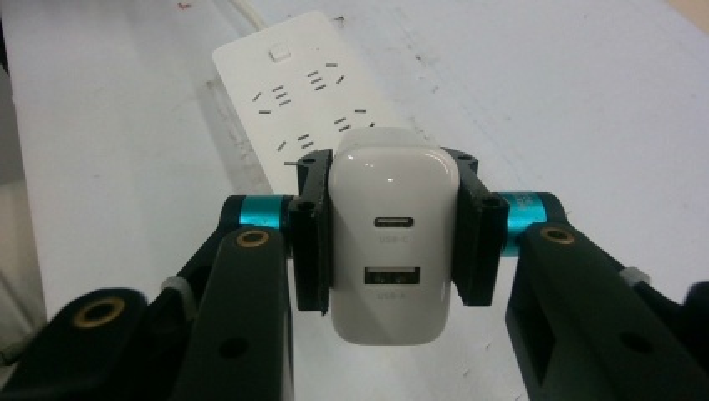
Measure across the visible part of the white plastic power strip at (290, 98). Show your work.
True span: about 8.7 cm
Edges: (245, 128), (355, 58)
Apparent span = sqrt((355 - 245)^2 + (128 - 58)^2) = 130 px
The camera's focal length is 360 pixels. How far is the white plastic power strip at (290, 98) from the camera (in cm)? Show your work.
Distance from the camera = focal length * true span / apparent span = 360 * 8.7 / 130 = 24.1 cm
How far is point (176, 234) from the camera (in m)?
0.23
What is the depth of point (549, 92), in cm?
26.4
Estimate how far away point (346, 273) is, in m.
0.10
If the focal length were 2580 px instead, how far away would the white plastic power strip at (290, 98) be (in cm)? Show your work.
Distance from the camera = focal length * true span / apparent span = 2580 * 8.7 / 130 = 172.7 cm
